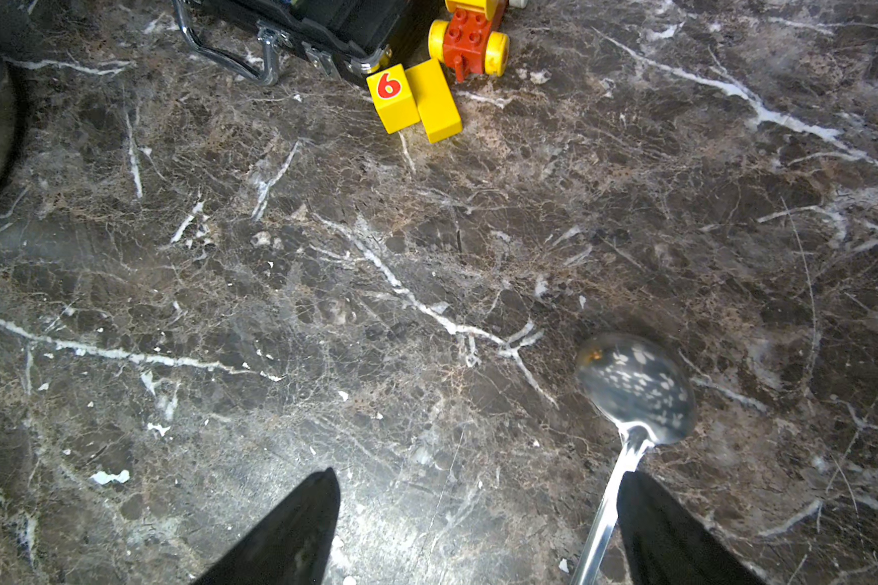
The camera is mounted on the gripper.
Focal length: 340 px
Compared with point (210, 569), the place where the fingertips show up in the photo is higher.
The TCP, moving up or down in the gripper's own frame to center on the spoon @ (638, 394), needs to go 5.1 cm down.
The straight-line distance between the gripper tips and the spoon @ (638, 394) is 14.1 cm.
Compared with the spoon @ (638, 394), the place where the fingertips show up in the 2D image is lower.
